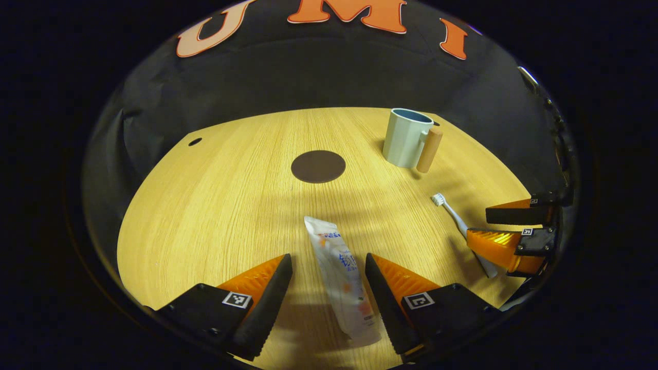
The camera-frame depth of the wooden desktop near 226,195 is 218 mm.
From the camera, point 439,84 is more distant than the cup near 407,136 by 195 mm.
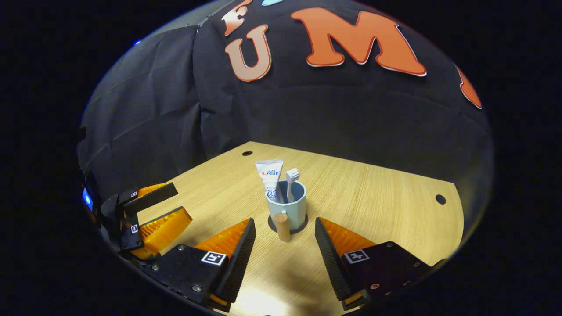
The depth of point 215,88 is 584 mm.
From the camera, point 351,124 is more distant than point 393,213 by 148 mm.
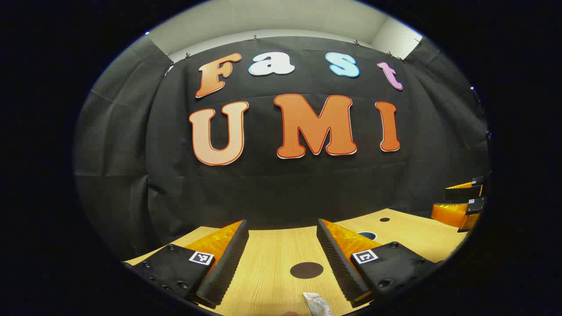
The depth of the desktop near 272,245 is 426 mm.
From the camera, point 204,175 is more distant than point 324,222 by 452 mm.
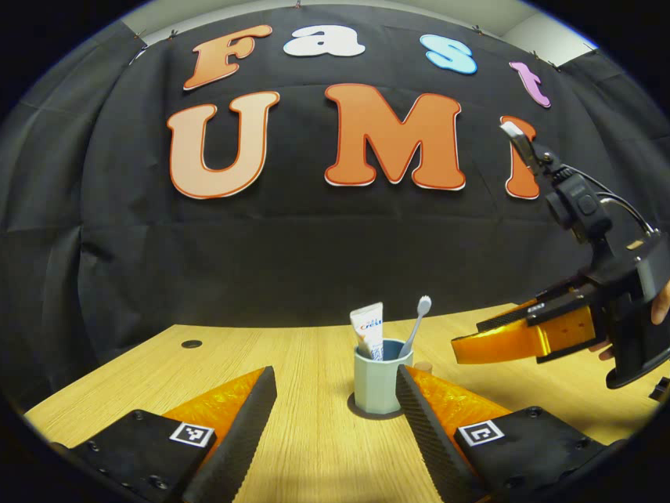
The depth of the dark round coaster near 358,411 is 282 mm.
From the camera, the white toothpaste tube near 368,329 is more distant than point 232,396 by 181 mm.
